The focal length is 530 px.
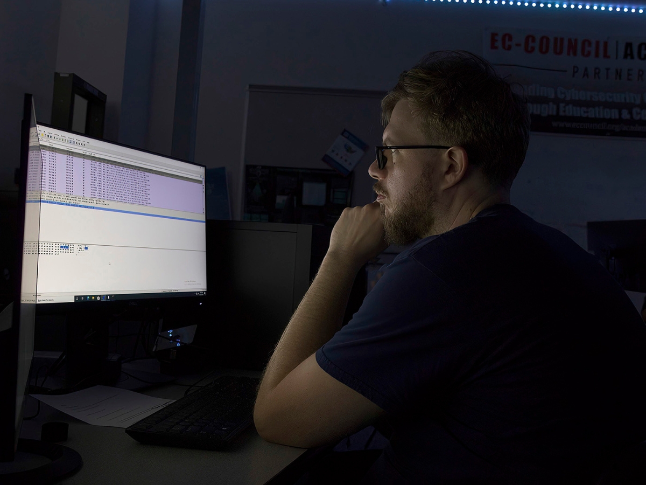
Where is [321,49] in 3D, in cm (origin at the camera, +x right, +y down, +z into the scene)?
(-1, -139, 384)

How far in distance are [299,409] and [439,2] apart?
372cm

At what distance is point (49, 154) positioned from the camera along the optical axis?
0.97 metres

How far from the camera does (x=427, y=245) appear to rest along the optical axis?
0.80 meters

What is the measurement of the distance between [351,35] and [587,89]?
172 centimetres

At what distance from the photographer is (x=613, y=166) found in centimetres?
377

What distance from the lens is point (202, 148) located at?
3868 millimetres

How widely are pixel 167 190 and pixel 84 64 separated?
90.2 inches

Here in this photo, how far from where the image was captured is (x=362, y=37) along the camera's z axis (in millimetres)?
3827

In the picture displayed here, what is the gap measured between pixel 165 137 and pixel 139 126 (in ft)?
0.60

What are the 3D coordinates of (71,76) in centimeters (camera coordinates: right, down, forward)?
(-128, -84, 270)

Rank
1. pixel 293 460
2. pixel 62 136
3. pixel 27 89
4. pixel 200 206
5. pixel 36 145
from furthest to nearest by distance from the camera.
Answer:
pixel 27 89, pixel 200 206, pixel 62 136, pixel 293 460, pixel 36 145

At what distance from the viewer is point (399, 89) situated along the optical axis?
1062 mm

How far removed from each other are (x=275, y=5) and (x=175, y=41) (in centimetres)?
77

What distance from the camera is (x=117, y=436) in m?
0.83

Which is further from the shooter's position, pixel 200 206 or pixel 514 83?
pixel 200 206

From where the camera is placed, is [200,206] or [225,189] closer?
[200,206]

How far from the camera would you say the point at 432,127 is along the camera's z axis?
100 cm

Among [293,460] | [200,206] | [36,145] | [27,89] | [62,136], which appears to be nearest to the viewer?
[36,145]

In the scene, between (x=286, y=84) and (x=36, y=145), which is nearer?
(x=36, y=145)

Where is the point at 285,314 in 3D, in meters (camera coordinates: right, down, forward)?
(-0.10, 0.19, 1.38)

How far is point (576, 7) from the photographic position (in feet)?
12.6

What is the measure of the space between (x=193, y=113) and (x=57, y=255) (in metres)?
3.02
